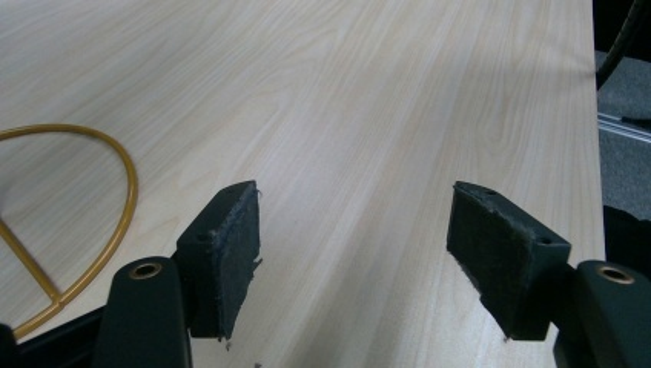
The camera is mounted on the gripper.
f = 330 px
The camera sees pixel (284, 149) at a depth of 23.4 cm.
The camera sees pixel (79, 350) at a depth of 6.2 cm.
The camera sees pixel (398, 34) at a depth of 32.5 cm.
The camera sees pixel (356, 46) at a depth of 31.1 cm.
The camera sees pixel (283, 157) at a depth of 23.0 cm.
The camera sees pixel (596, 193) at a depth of 21.8 cm.
